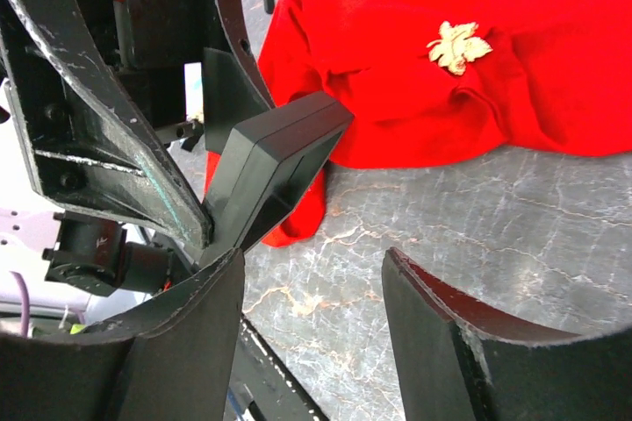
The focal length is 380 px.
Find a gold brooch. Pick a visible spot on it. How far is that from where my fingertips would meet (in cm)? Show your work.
Where the fingertips would meet: at (312, 254), depth ≈ 15.0 cm
Gold brooch: at (459, 47), depth ≈ 26.3 cm
Forward = object depth - fingertip depth = 26.3 - 15.0 = 11.3 cm
Right of the fingertips ≈ 10.1 cm
Down from the fingertips ≈ -13.1 cm
Total distance = √(forward² + right² + down²) = √(11.3² + 10.1² + (-13.1)²) = 20.0 cm
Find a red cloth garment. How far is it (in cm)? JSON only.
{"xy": [575, 89], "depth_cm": 21.1}
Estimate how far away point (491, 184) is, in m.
0.23
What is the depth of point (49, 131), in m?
0.15
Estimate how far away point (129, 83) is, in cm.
18.3
